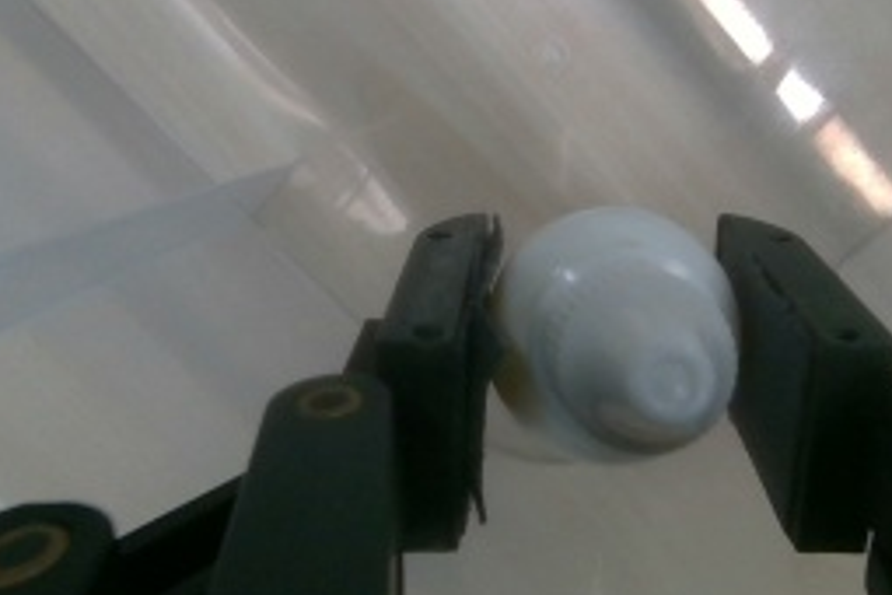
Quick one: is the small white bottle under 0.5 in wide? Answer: No.
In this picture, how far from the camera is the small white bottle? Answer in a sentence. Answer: By my estimate, the small white bottle is 3.1 in from the camera.
